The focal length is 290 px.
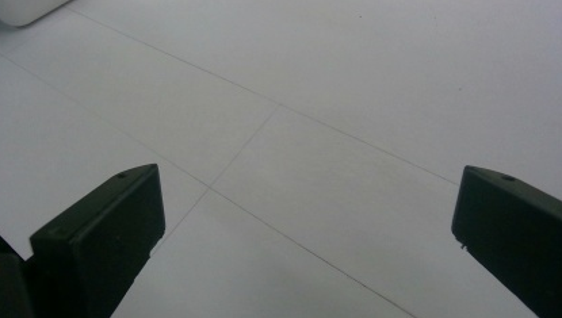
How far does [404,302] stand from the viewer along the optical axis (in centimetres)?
16.9

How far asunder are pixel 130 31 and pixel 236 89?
6.32 inches

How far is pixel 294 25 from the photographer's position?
0.309 m

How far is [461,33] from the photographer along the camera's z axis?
11.17 inches

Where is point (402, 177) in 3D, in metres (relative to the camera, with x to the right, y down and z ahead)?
(0.087, 0.014, 0.209)

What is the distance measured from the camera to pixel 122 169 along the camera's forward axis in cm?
23.0

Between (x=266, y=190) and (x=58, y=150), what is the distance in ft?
0.598

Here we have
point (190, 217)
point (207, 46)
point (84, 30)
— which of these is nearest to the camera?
point (190, 217)

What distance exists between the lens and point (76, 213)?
6.4 cm

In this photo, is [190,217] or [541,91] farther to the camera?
[541,91]

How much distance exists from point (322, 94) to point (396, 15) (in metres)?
0.134

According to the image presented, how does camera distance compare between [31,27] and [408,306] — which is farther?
[31,27]

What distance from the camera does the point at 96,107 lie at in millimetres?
268

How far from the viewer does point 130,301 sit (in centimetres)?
17.9

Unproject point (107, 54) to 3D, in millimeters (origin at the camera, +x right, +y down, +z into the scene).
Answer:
(-182, -110, 306)

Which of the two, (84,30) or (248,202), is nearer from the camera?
(248,202)

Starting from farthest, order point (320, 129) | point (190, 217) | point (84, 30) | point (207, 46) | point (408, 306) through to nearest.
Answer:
point (84, 30)
point (207, 46)
point (320, 129)
point (190, 217)
point (408, 306)

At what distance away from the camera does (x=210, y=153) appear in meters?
0.232

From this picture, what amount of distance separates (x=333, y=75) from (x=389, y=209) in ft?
0.432

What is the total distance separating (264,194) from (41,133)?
0.693 feet

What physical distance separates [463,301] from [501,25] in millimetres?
266

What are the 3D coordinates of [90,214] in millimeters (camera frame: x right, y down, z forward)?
(-42, 12, 63)

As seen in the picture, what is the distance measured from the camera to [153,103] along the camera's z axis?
0.870 ft
